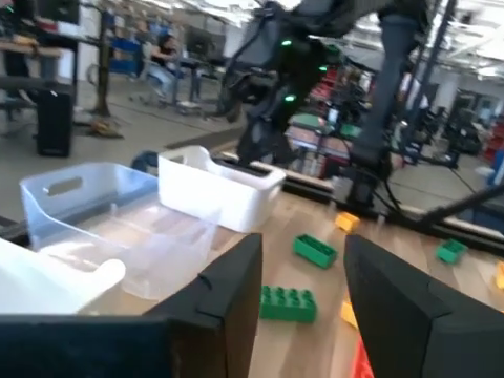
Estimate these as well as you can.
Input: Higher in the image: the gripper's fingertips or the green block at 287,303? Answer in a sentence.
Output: In the image, the gripper's fingertips appear higher than the green block at 287,303.
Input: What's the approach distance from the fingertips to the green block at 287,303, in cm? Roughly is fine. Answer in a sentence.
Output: The gripper's remaining advance to be level with the green block at 287,303 is 21cm.
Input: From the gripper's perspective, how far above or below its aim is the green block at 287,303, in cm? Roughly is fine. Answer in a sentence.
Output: According to the wrist camera, the green block at 287,303 sits relative to the claw's center line at 18cm down.
